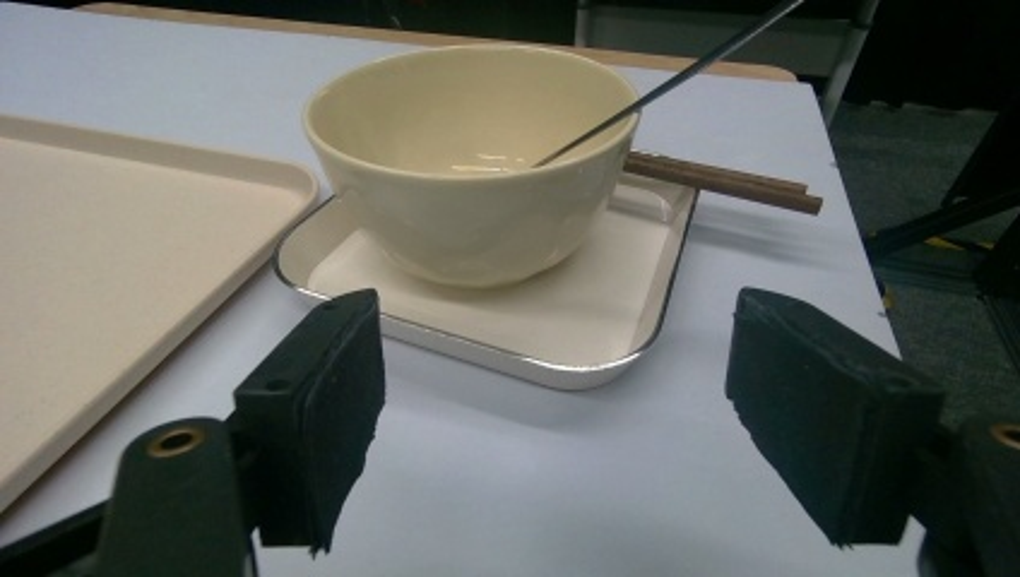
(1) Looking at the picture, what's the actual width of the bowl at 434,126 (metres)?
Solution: 0.098 m, roughly.
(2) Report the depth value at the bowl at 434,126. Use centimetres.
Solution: It's roughly 24.1 cm from the lens.
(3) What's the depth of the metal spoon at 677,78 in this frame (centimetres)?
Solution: About 17.2 cm from the camera.
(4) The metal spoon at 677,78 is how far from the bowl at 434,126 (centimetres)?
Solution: approx 11.3 cm
